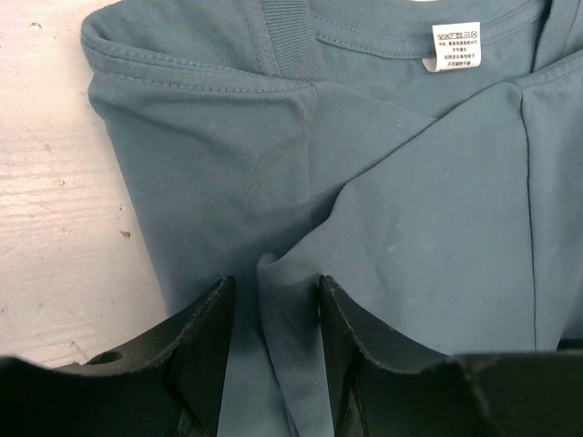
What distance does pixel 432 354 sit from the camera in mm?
72

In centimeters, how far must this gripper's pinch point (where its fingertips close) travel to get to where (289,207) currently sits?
3.1

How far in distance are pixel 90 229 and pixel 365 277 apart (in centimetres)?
12.0

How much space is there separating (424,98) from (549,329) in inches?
6.91

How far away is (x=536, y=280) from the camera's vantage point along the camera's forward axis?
8.90 inches

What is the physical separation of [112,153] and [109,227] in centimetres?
2.8

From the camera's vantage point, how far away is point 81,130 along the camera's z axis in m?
0.129

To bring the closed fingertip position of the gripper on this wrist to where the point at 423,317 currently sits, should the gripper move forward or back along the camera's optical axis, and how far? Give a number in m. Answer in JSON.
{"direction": "forward", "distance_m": 0.043}

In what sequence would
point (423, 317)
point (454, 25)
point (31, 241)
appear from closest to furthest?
point (31, 241), point (454, 25), point (423, 317)

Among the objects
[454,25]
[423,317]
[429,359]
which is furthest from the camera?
[423,317]

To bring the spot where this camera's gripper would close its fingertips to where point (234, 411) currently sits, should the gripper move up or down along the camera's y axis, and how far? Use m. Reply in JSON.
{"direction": "down", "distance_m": 0.060}

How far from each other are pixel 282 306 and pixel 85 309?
7.7 cm

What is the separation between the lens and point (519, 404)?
3.1cm

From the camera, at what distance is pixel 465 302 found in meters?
0.203

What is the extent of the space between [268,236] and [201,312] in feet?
0.184

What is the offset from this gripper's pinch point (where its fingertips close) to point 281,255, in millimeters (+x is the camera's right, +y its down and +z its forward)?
(1, -10, 7)

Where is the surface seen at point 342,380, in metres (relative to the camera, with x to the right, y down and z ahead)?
(0.010, 0.037, 0.083)

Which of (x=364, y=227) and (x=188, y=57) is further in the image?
(x=364, y=227)

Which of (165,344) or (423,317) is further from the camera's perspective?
(423,317)

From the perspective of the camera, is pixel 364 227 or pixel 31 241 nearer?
pixel 31 241

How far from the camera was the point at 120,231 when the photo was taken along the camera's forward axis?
0.452 feet

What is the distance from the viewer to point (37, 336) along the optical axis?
0.430ft

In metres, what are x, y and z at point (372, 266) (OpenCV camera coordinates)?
(0.037, 0.022, 0.174)

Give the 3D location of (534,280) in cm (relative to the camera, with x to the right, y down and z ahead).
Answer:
(15.3, 3.8, 22.7)

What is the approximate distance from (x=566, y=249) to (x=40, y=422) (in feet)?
0.922

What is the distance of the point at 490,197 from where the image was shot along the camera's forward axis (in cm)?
20.4

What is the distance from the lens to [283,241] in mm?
155
